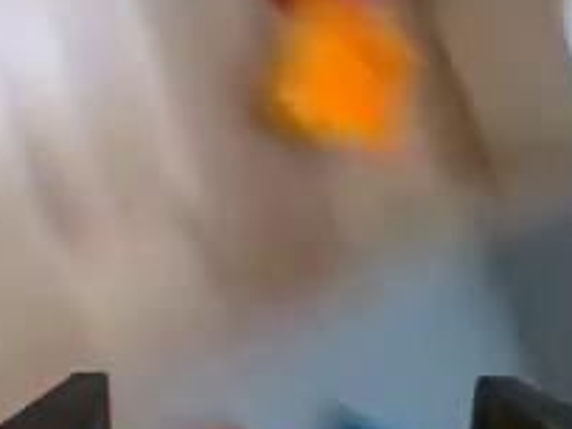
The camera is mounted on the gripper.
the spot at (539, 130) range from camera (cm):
25.9
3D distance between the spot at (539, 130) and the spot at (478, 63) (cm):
2.7
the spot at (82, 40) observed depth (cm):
23.9
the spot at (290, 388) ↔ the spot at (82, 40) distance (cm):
11.4
